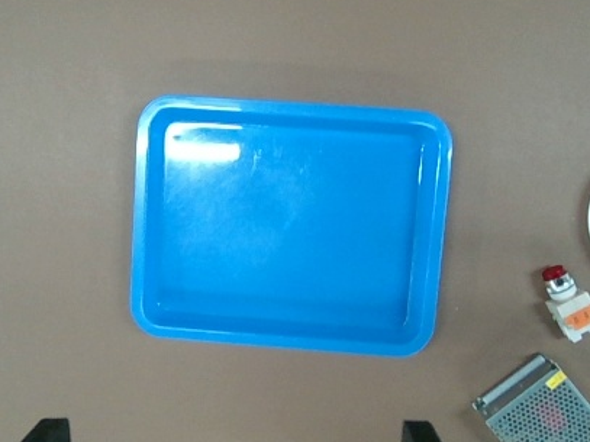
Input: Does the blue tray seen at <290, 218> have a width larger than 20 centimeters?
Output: yes
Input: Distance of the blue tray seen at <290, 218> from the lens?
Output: 628 millimeters
